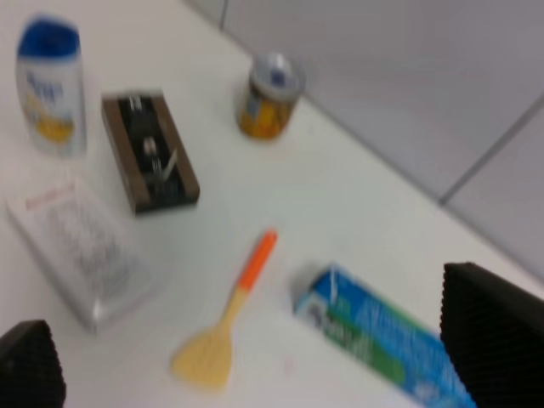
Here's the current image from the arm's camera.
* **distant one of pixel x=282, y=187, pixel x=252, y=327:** Pixel x=282, y=187
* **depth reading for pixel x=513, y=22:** 0.49 m
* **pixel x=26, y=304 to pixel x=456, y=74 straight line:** 0.48 m
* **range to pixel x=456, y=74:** 0.56 m
